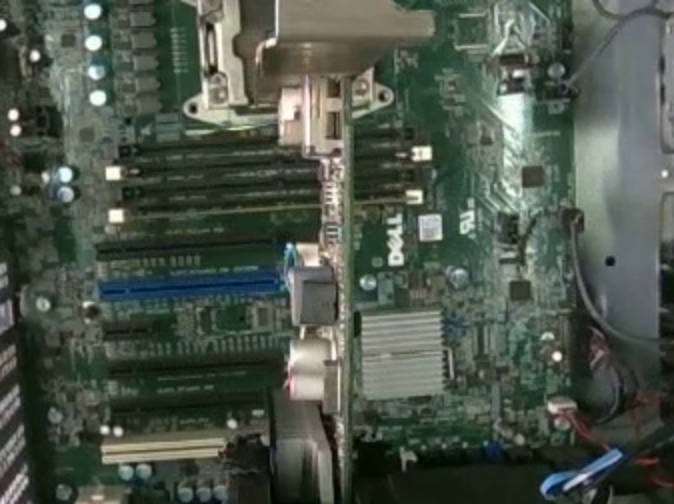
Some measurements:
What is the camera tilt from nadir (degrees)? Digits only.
9

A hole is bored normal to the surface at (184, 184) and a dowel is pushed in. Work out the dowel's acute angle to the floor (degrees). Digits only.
87

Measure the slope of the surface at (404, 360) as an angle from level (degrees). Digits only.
1

